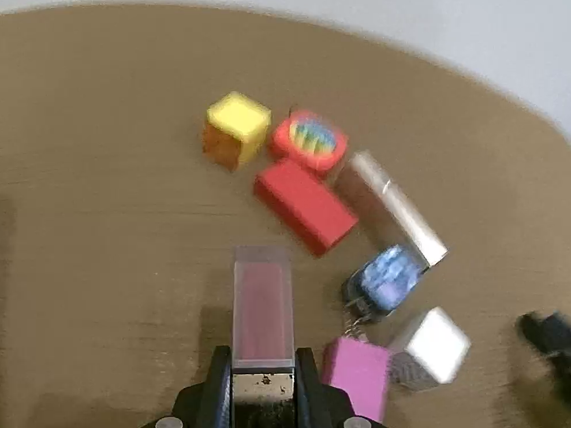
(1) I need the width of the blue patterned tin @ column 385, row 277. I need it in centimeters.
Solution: 3 centimeters
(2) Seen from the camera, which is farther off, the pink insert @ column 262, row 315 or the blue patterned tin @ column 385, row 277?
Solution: the blue patterned tin
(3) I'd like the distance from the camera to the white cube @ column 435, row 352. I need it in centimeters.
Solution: 16 centimeters
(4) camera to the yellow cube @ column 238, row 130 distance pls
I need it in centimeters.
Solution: 20 centimeters
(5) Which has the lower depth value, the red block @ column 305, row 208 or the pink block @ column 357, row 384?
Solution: the pink block
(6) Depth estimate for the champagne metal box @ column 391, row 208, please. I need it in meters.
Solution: 0.20 meters
